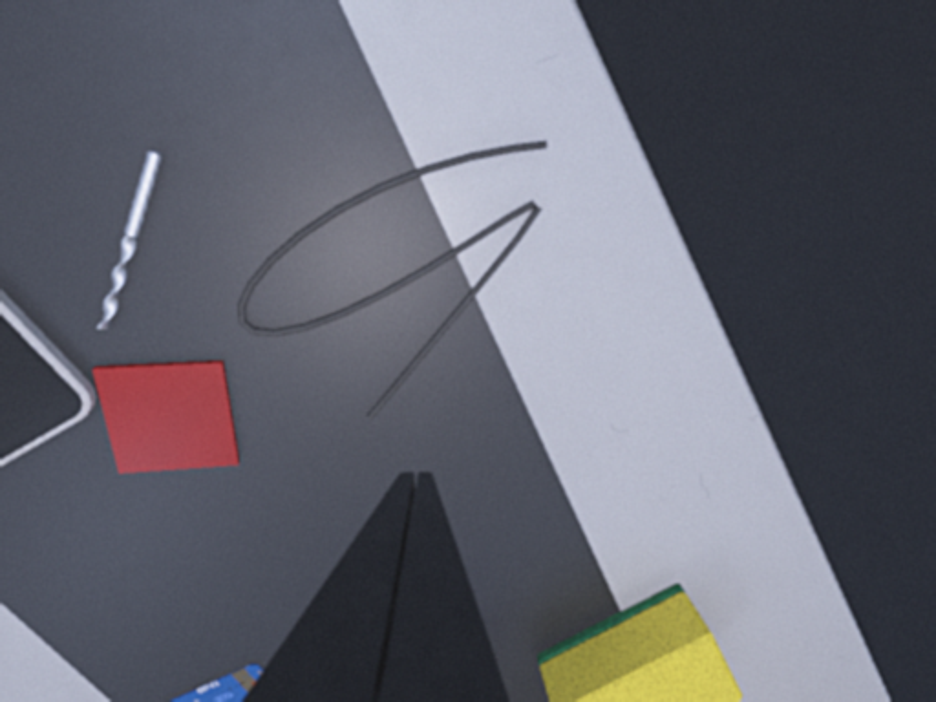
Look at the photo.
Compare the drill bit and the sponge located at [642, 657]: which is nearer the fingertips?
the drill bit
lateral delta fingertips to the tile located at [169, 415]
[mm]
110 mm left
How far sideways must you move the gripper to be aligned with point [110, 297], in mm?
120 mm left
